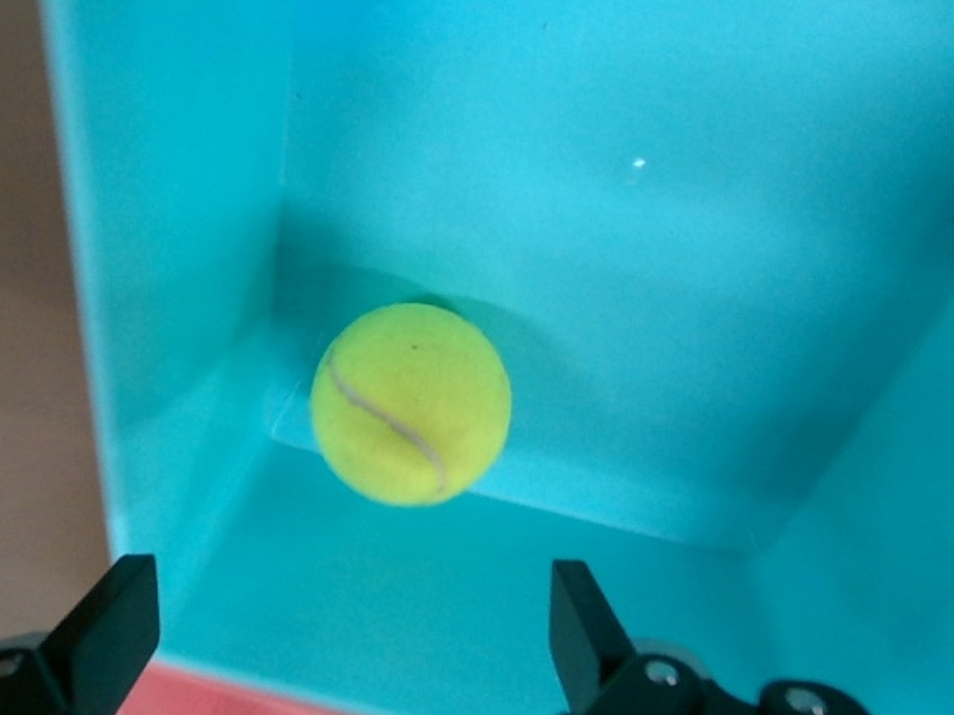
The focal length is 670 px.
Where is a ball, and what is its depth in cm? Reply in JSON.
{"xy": [409, 390], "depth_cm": 18.6}
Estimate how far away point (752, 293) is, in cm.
20.5
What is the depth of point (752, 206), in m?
0.19
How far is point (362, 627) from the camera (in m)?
0.22
